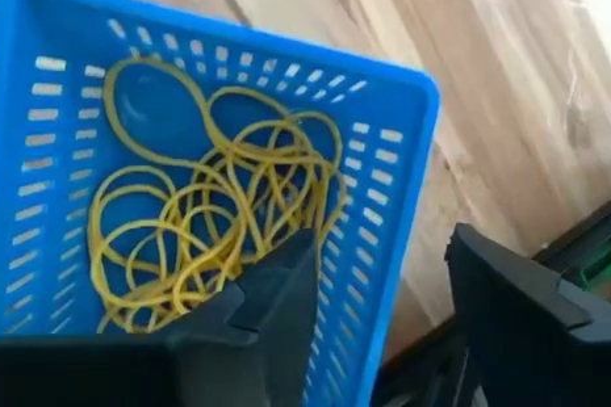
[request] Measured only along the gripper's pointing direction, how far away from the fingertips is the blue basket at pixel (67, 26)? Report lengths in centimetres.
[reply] 2.1
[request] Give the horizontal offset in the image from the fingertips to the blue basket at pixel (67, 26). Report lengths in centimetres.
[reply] 8.4 to the left
